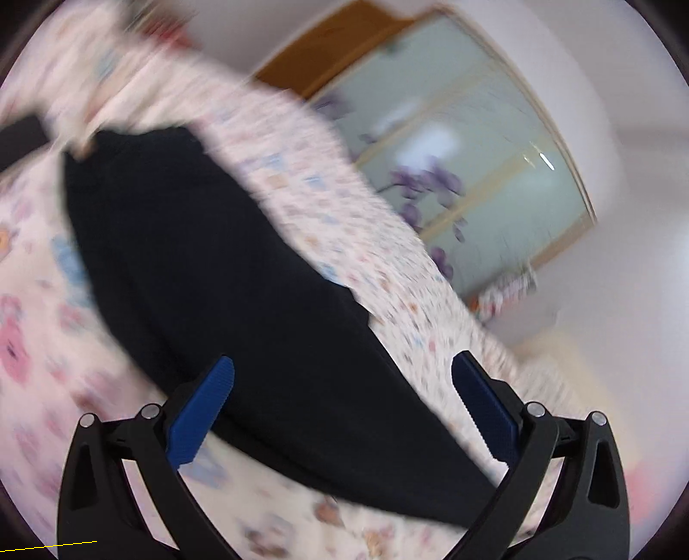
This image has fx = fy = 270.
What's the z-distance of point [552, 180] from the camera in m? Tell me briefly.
Roughly 1.79 m.

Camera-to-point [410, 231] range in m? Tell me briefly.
Point [410, 231] sits about 1.36 m away.

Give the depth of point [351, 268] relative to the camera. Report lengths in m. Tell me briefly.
Looks like 0.49 m.

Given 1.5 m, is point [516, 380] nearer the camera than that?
yes

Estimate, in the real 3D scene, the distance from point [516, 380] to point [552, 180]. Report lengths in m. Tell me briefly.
I get 1.96 m.

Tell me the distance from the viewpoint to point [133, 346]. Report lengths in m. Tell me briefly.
The camera is 0.11 m from point [133, 346].

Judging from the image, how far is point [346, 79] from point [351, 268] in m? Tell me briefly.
I'd say 2.22 m.

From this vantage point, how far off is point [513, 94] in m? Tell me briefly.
1.57 m or so.

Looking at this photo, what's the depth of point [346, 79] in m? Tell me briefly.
That's 1.84 m.

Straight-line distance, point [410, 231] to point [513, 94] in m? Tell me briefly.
Straight line: 1.86 m.

